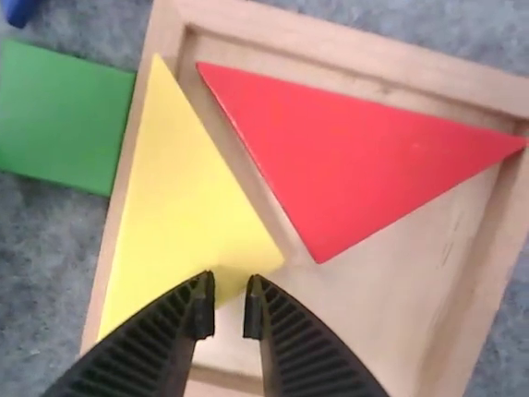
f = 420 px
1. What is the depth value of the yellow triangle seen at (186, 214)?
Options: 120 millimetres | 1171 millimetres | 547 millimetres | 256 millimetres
120 millimetres
